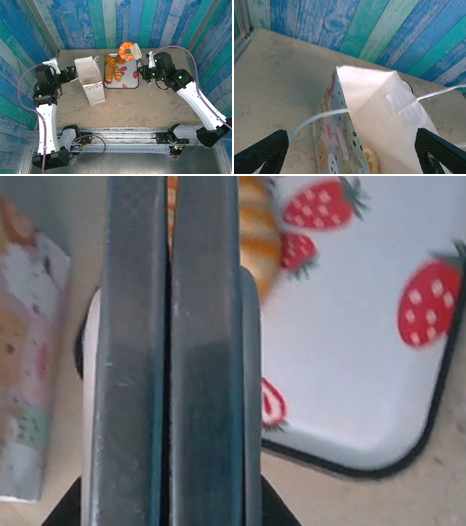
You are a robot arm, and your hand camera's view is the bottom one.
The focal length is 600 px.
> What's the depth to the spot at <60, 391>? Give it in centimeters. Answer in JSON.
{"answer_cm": 47.0}
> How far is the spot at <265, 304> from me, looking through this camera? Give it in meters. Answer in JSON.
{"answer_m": 0.453}
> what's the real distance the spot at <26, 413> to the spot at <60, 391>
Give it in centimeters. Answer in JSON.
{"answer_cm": 4.6}
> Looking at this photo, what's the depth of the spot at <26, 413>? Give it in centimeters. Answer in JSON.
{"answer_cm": 42.8}
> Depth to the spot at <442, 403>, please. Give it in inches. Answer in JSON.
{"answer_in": 15.9}
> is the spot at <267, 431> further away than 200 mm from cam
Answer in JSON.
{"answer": true}
